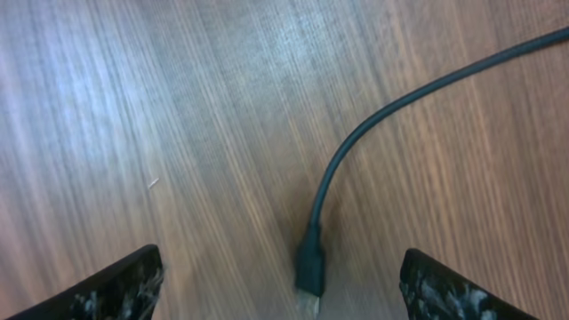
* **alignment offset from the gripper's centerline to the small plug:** Right by 0.5 inches / down by 1.6 inches.
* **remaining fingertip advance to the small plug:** 1.6 inches.
